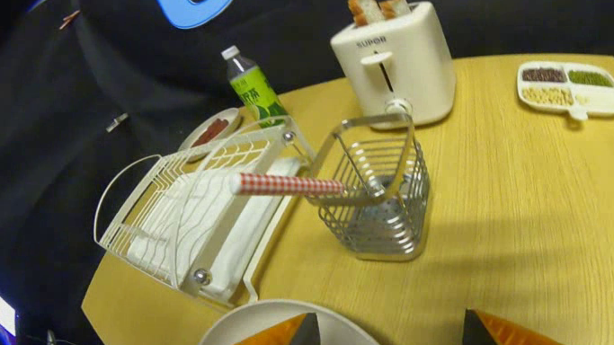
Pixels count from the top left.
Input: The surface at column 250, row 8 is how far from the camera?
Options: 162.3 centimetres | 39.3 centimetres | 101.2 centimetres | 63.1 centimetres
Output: 63.1 centimetres
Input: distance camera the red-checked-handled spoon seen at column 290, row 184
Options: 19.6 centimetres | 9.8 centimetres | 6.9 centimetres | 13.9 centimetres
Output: 19.6 centimetres
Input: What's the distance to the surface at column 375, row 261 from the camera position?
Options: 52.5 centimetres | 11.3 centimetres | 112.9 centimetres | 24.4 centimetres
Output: 24.4 centimetres
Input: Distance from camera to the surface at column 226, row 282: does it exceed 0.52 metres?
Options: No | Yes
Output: No
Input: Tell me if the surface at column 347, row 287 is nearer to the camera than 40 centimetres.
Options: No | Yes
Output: Yes
